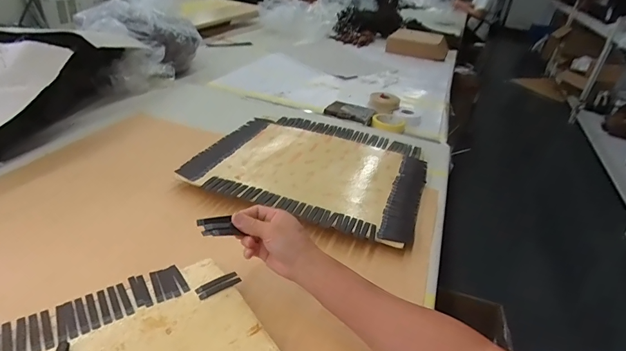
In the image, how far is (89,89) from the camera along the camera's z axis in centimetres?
104.3

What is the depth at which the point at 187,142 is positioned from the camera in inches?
34.01

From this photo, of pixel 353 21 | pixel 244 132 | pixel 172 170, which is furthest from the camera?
pixel 353 21

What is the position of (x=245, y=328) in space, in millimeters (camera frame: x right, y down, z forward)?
(-83, 186, 467)

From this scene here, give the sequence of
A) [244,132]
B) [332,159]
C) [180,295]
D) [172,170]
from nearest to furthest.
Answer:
[180,295]
[172,170]
[332,159]
[244,132]

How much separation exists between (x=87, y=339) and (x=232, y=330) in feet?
0.539

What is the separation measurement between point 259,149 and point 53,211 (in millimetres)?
419

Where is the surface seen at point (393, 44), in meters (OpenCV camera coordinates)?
(0.534, -0.866, 2.533)

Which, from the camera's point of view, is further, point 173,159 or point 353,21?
point 353,21

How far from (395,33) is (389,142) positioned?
1.792 m

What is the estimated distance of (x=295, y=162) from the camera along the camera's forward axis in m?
0.853

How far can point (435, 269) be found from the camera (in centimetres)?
64.2

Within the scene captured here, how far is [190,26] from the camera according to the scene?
131.3cm

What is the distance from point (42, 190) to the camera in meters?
0.638

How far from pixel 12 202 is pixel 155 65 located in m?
0.641

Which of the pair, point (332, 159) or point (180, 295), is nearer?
point (180, 295)

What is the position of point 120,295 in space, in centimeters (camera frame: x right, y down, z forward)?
(-25.0, 15.6, 49.9)

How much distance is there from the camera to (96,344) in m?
0.438

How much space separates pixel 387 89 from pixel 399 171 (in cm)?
85.4

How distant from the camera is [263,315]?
19.68 inches

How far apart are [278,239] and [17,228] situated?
1.411 ft

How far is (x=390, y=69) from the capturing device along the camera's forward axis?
2052mm

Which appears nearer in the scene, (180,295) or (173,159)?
(180,295)
